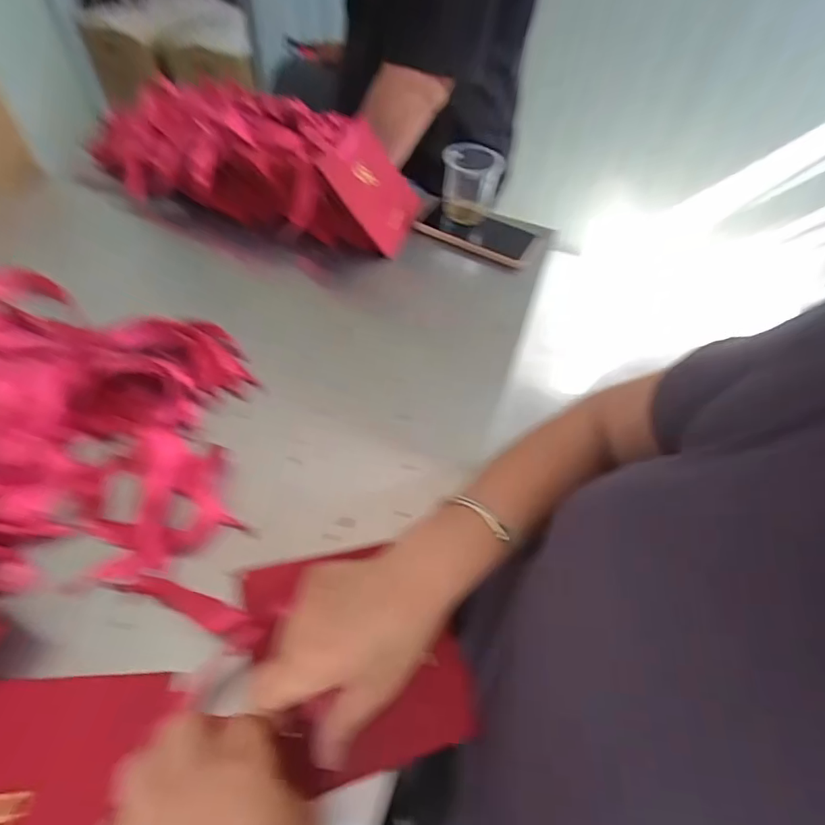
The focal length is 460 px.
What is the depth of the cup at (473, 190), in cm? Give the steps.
Opposite edges: (470, 142), (470, 227)
Real size ≈ 11.7 cm
Apparent size = 227 - 142 = 85 px
Depth = focal length × real size / apparent size = 460 × 11.7 / 85 = 63.3 cm
